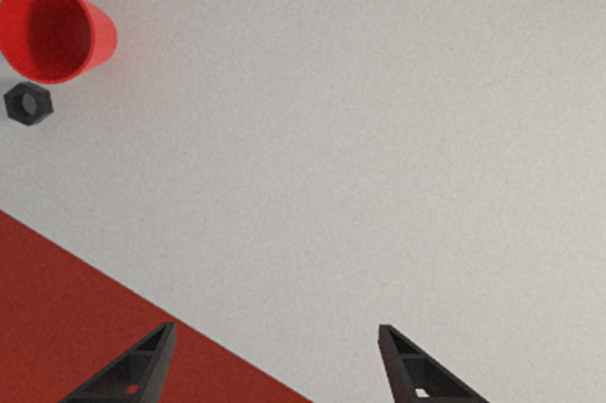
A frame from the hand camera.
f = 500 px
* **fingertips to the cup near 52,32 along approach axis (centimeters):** 37.1
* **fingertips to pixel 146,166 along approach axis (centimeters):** 38.4
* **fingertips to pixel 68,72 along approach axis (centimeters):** 33.1
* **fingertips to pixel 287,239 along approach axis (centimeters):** 38.0
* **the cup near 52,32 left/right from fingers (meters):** left 0.220
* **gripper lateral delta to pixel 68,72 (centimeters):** left 19.2
